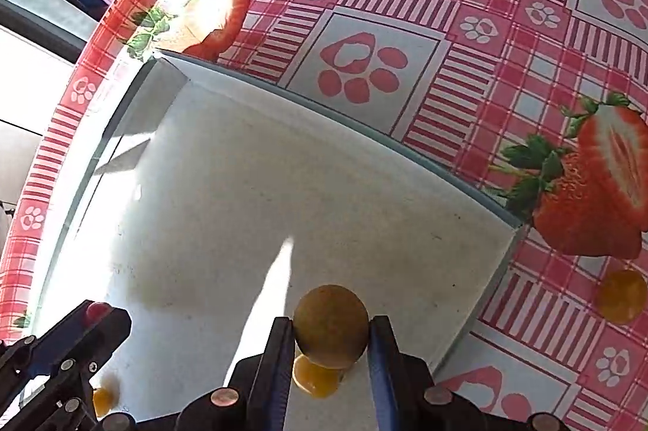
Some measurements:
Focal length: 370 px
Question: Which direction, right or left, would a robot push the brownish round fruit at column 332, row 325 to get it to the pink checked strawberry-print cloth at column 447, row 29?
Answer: right

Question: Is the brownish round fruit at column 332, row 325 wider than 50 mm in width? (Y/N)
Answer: N

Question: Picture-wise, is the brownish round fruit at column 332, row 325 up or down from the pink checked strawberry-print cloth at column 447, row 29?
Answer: down

